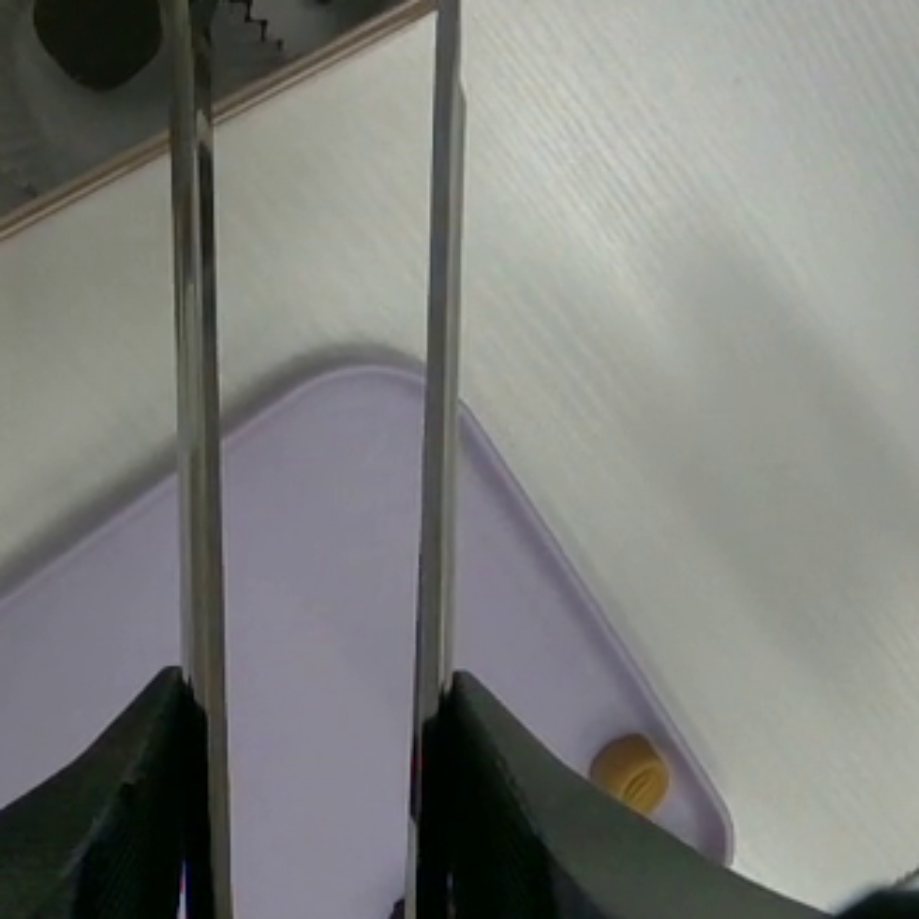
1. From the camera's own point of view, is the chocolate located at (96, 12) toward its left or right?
left
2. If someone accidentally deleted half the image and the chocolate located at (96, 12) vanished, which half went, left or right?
left
